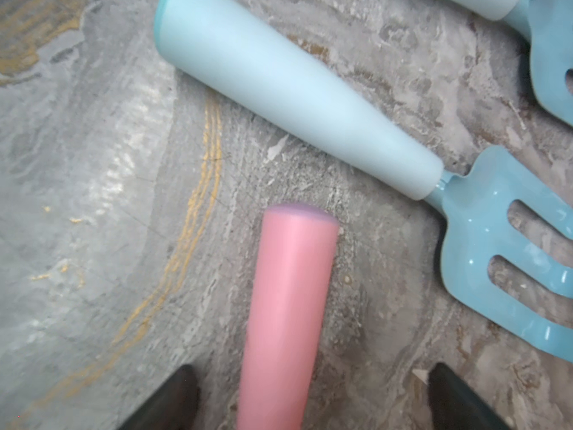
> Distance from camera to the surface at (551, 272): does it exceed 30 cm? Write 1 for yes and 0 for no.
0
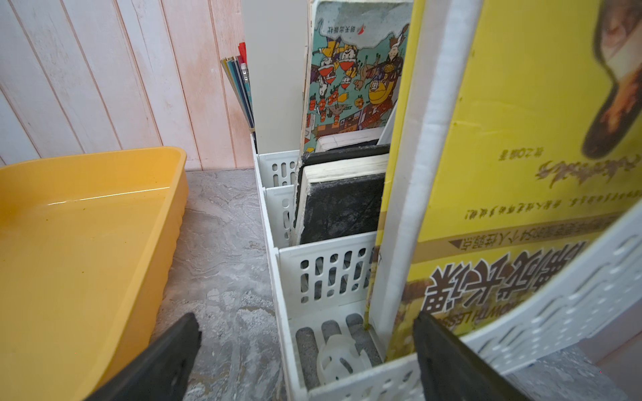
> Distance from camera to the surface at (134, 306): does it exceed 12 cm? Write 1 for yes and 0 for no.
1
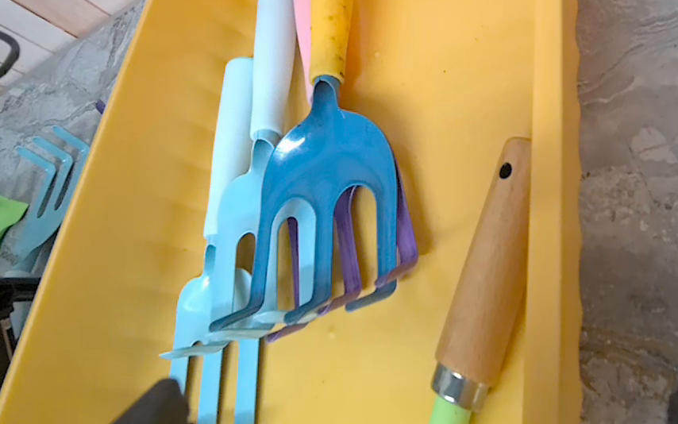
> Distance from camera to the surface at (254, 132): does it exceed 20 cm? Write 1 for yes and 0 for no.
1
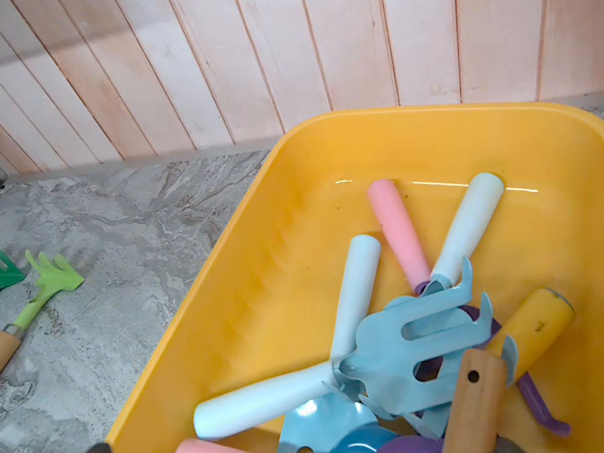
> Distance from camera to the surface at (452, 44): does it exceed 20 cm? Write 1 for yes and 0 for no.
1
